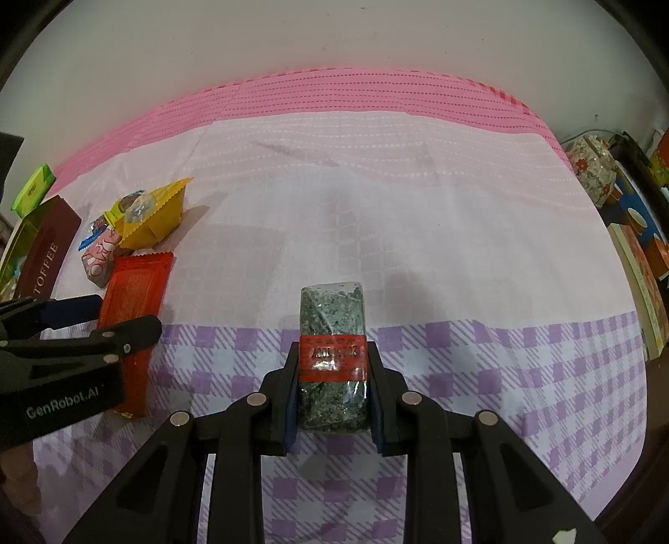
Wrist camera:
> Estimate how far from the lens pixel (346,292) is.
10.7 cm
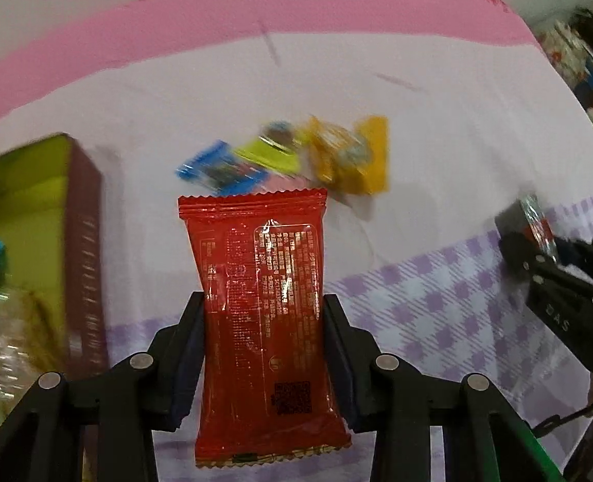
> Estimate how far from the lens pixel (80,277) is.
14.9 cm
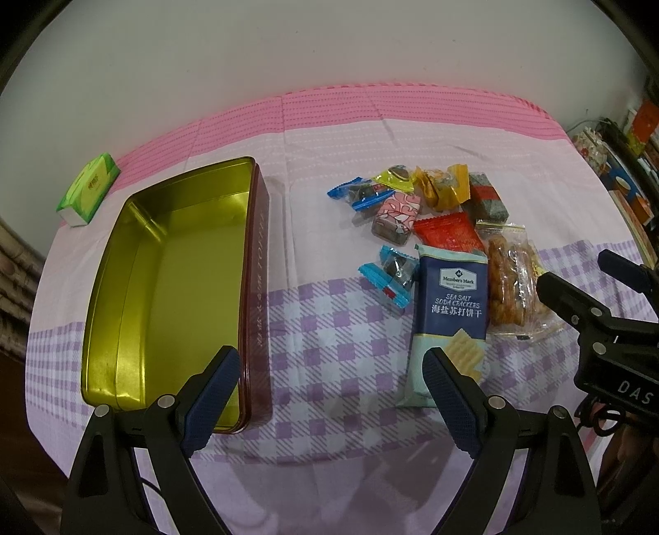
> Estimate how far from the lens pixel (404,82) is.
36.5 cm
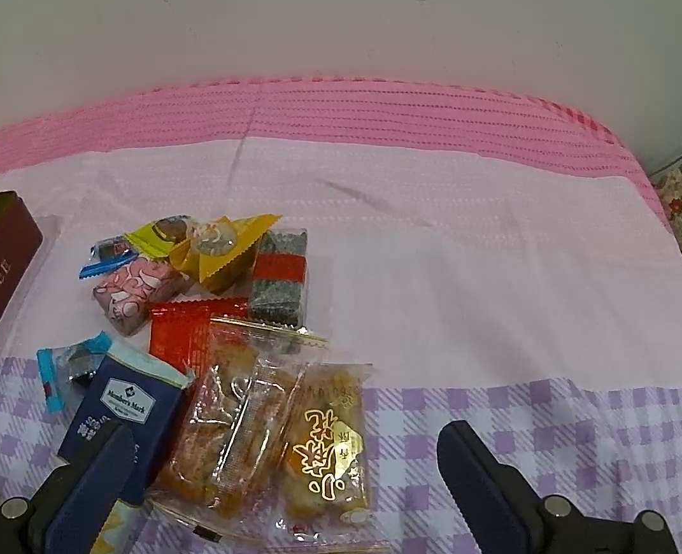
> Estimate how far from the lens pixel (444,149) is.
36.3 cm
